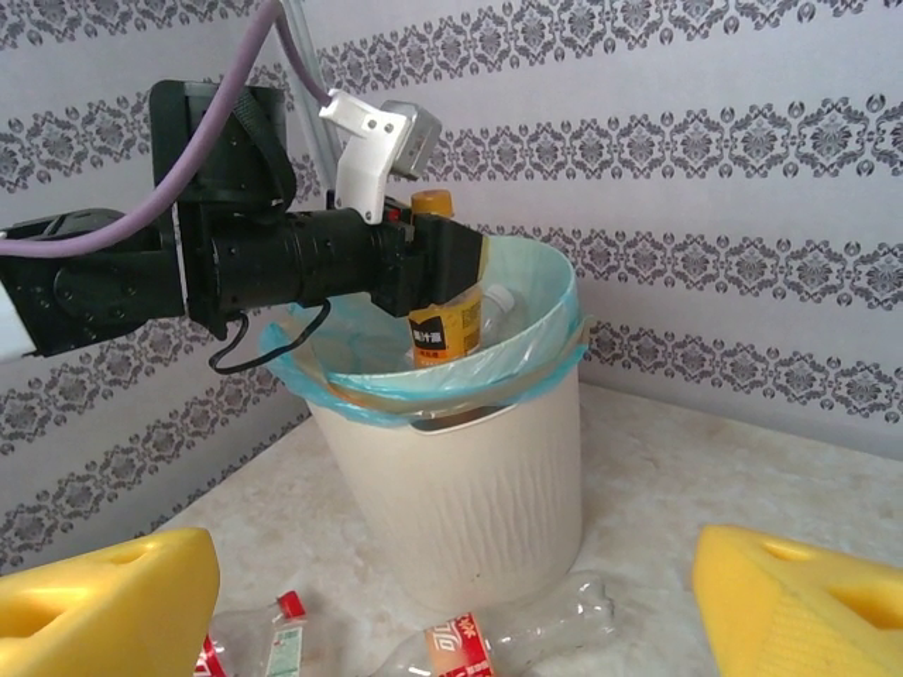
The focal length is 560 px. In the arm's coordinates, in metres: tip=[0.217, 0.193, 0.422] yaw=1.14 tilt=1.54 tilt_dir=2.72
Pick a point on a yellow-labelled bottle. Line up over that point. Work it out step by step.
Yellow-labelled bottle: pixel (443, 330)
Going straight down, the gripper lands: below the image
Gap right in the image: about -0.029 m
Gap up in the image: about 0.318 m
Image right, in the arm's axes = (cos(yaw), sin(yaw)) = (cos(1.14), sin(1.14)) = (0.418, 0.909)
Image up, in the arm's axes = (-sin(yaw), cos(yaw)) = (-0.909, 0.418)
Move = gap right * image right + gap up * image up = -0.029 * (0.418, 0.909) + 0.318 * (-0.909, 0.418) = (-0.301, 0.107) m
Goal = tip + move = (0.217, 0.193) + (-0.301, 0.107) = (-0.084, 0.300) m
Length of the move = sqrt((-0.301)^2 + 0.107^2) = 0.319 m
Already lined up (within 0.02 m)? 0.319 >= 0.02, so no
